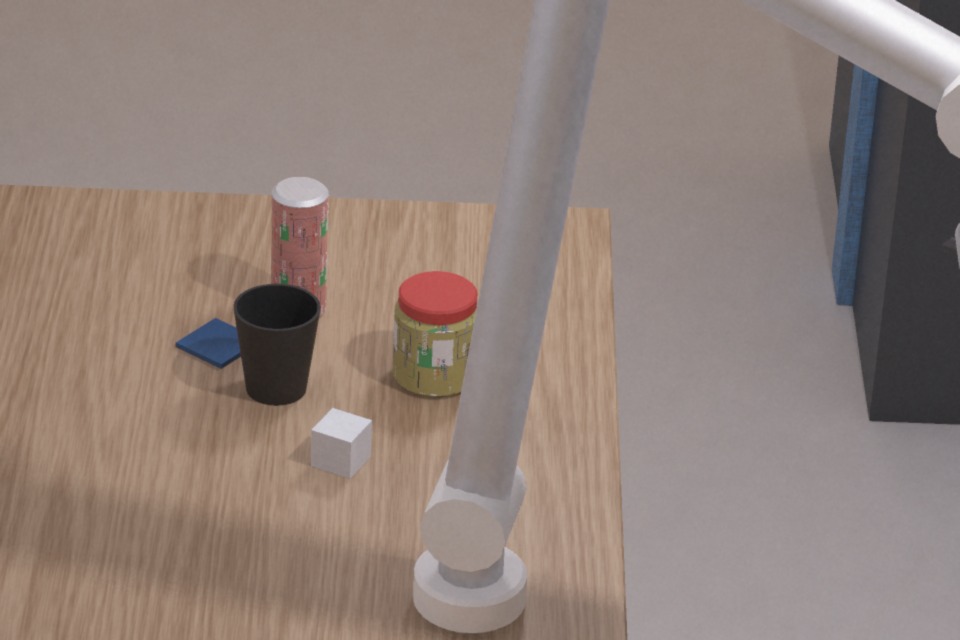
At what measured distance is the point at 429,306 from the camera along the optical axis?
318.6 cm

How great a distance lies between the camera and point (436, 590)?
2.929 m

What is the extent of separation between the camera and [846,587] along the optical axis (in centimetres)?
433.0

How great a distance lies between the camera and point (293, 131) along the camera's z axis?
522.3 cm

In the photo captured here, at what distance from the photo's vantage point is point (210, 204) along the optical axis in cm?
350.5

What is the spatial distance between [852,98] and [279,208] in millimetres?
1674

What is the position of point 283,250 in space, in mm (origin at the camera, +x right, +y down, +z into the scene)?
(-184, -65, 3286)

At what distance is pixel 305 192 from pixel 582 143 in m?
1.987

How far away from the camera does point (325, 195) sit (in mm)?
3272

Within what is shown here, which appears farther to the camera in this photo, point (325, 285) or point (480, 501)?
point (325, 285)

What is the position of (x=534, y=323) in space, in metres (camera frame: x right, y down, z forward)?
(0.043, 0.003, 2.791)

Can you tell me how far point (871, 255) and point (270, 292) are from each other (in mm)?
1624

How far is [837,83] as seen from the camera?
5.160 m

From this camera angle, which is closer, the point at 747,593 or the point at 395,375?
the point at 395,375

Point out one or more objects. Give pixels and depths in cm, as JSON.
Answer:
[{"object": "jar", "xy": [433, 332], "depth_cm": 318.7}, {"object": "cup", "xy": [276, 341], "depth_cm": 316.0}]

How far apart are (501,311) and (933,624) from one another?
1.632 meters

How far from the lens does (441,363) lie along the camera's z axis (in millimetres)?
3205

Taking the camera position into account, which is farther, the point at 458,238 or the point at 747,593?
the point at 747,593
